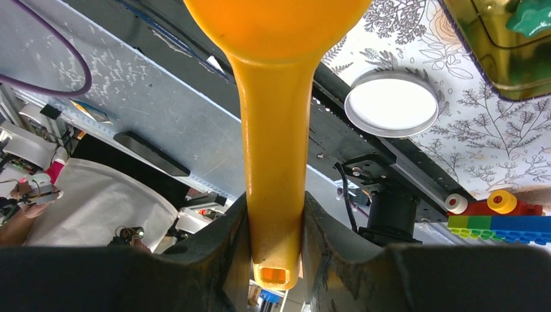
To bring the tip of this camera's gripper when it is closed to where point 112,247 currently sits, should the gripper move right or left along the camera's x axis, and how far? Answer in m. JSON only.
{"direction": "left", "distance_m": 0.019}

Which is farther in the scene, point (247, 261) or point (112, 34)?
point (112, 34)

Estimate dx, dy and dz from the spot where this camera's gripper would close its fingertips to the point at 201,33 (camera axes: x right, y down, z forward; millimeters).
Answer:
(-76, -143, 128)

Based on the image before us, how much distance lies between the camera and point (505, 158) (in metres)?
0.293

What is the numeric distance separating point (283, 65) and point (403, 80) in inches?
7.72

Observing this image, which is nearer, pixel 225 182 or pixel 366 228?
pixel 366 228

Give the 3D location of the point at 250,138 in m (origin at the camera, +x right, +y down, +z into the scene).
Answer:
(-0.009, -0.007, 0.091)

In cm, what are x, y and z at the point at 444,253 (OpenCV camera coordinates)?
(2.0, 1.1, 3.3)

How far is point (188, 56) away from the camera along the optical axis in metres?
0.309

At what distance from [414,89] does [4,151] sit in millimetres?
1010

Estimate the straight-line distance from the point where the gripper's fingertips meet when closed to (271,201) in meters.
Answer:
0.046

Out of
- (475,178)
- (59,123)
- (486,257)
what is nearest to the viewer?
(486,257)

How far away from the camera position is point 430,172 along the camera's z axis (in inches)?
15.41

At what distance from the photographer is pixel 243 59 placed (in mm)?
75

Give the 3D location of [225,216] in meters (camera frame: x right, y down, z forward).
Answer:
(-0.019, 0.021, 0.102)

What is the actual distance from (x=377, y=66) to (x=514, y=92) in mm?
104

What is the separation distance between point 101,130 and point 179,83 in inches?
14.42

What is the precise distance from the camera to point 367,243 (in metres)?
0.076

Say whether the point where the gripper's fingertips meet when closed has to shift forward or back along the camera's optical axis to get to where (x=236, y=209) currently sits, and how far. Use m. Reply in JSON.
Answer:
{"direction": "back", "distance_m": 0.041}

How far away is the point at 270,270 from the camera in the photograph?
0.124 meters

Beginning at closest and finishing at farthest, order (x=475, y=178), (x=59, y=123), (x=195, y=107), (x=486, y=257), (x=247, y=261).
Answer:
(x=486, y=257) < (x=247, y=261) < (x=475, y=178) < (x=195, y=107) < (x=59, y=123)

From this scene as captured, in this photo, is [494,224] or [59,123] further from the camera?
[59,123]

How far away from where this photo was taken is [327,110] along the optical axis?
0.317 meters

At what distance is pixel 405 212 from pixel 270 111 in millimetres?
353

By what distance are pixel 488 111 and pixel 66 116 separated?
2.429 ft

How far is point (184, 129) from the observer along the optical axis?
473 mm

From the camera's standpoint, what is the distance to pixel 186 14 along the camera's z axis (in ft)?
0.862
